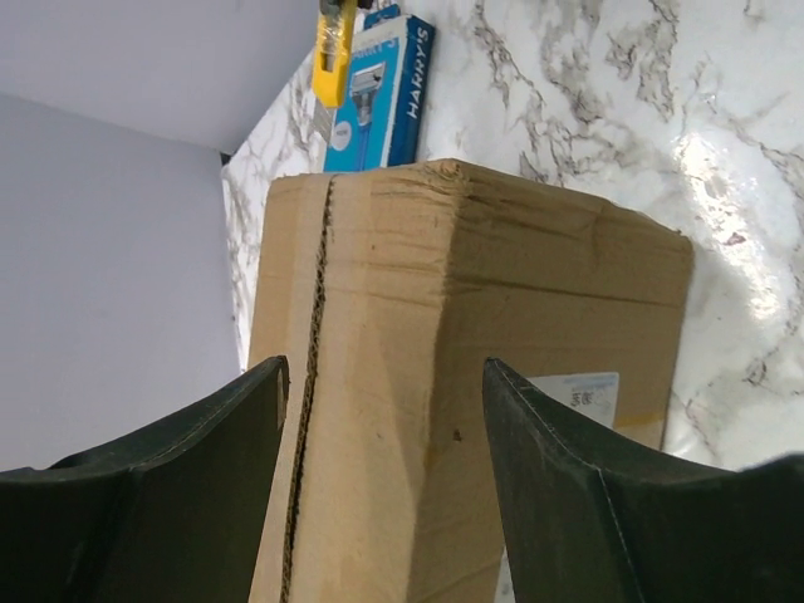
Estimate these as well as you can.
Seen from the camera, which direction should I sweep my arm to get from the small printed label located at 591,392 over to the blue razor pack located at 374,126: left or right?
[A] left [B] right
[A]

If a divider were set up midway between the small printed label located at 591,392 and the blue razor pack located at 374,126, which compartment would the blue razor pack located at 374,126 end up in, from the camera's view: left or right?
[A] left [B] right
[A]

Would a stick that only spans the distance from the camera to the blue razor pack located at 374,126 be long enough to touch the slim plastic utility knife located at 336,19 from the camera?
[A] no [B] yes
[B]

